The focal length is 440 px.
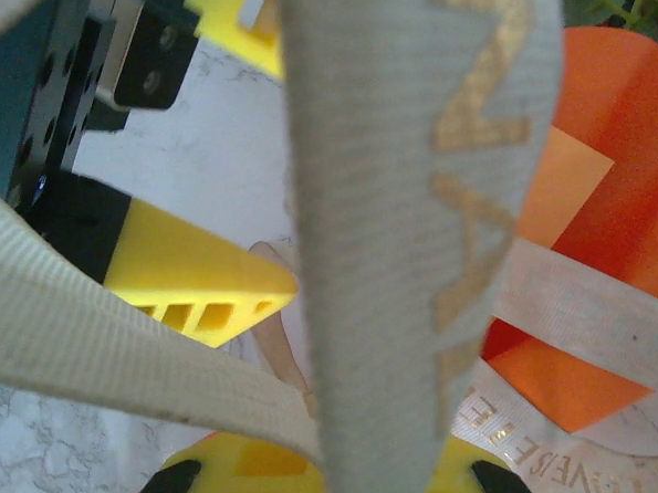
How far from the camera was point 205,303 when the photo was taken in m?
0.122

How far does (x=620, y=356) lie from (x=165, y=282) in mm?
128

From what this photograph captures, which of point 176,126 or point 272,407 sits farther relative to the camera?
point 176,126

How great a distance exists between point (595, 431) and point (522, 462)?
67mm

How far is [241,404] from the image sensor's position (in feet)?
0.199

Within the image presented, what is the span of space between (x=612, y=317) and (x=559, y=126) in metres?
0.065

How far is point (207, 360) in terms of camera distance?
0.202 feet

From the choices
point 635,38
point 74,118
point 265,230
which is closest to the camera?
point 74,118

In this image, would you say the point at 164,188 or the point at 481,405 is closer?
the point at 481,405

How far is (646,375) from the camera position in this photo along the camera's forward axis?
12.0cm

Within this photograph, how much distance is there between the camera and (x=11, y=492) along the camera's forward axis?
0.242 meters

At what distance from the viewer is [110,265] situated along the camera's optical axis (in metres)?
0.111

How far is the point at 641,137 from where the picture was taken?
0.504ft

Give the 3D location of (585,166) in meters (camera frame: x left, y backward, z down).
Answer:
(-0.081, -0.136, -0.025)

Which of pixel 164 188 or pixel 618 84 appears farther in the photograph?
pixel 164 188

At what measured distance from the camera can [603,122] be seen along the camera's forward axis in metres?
0.147

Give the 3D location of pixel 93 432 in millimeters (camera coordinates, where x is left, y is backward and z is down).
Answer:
(131, -241, 104)

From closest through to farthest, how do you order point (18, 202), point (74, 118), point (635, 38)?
point (18, 202)
point (74, 118)
point (635, 38)

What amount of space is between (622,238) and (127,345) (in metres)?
0.148

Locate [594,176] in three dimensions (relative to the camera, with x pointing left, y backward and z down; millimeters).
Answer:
(-84, -135, -22)

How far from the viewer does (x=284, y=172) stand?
0.269 m

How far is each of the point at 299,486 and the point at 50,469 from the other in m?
0.253

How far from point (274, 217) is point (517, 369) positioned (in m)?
0.165
